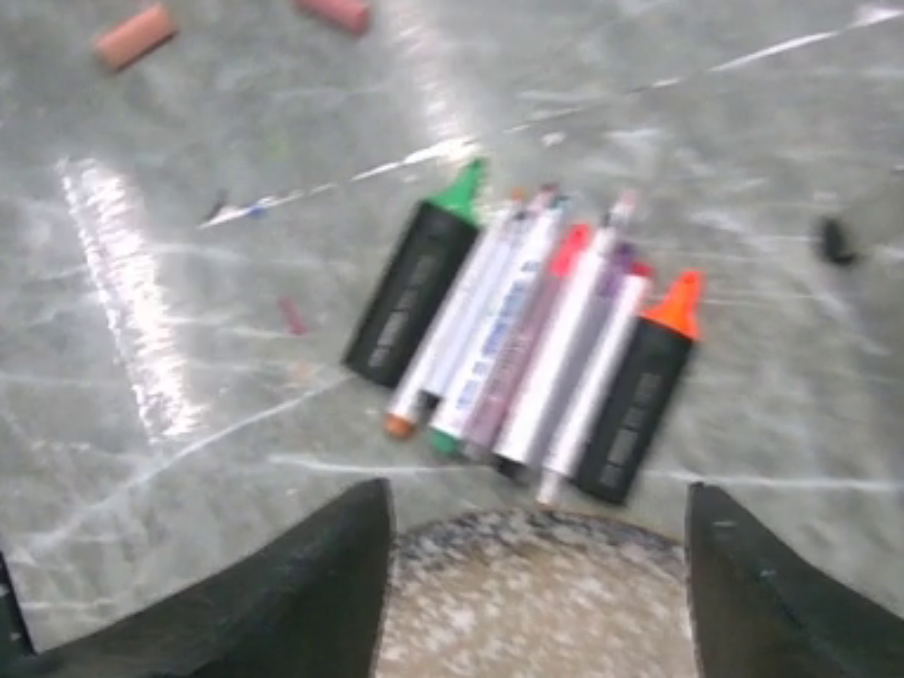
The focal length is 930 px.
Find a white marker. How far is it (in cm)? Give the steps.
Pixel: (567, 341)
Endpoints: (508, 471), (632, 196)
Span in pixels = sqrt((632 - 508)**2 + (471 - 196)**2) = 302 px
Actual span ~ 12.5 cm
Depth = focal length * actual span / span in pixels = 930 * 12.5 / 302 = 38.5 cm
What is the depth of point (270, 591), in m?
0.098
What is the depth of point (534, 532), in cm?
35.6
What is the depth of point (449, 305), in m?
0.366
